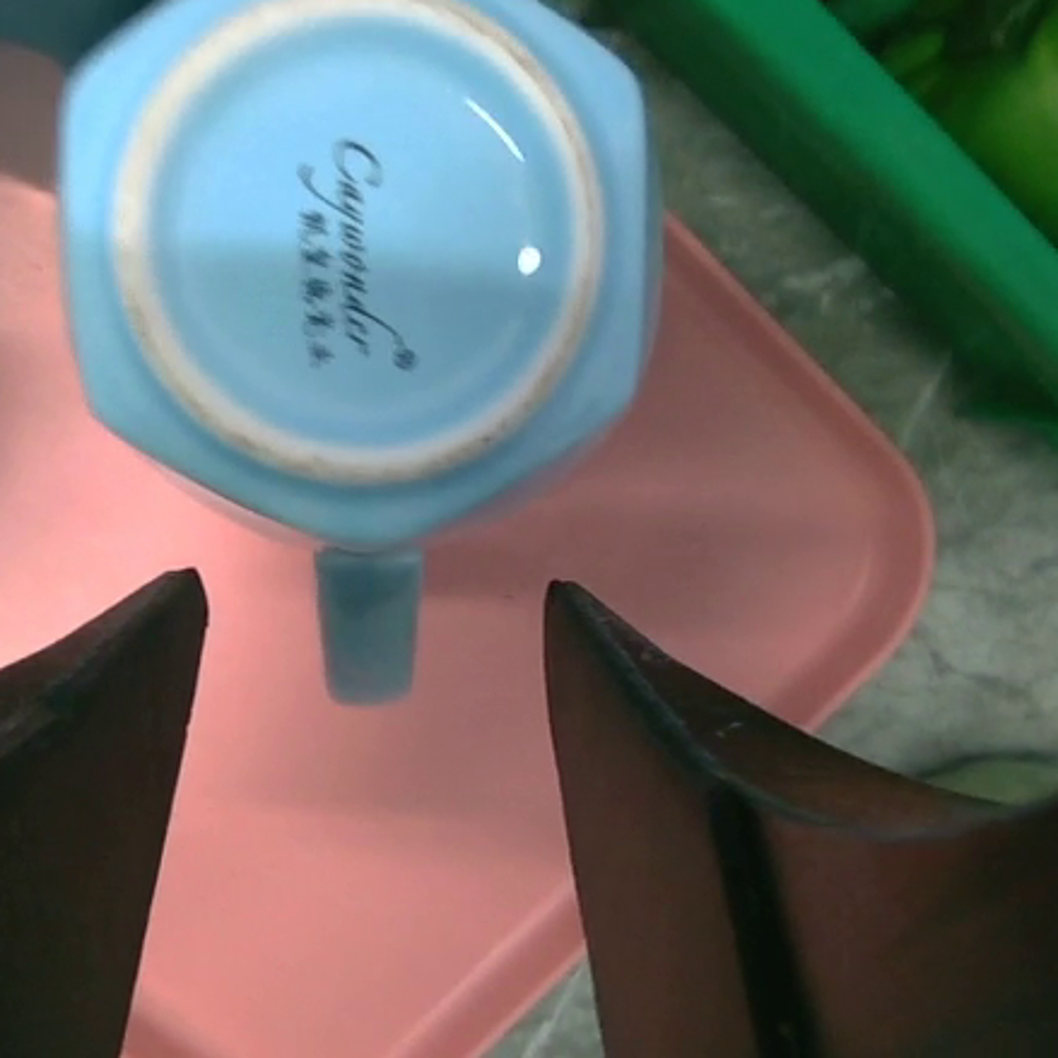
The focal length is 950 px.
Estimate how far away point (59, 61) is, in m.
0.120
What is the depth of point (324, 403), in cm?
9.4
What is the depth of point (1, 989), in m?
0.079
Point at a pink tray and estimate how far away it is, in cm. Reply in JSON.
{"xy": [367, 900], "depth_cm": 22.3}
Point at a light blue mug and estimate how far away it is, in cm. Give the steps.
Pixel: (360, 189)
Endpoints: (161, 5), (556, 470)
Apparent size = √((556 − 161)² + (470 − 5)²) = 610 px
Real size ≈ 5.9 cm
Distance = focal length × real size ÷ apparent size = 950 × 5.9 ÷ 610 = 9.2 cm
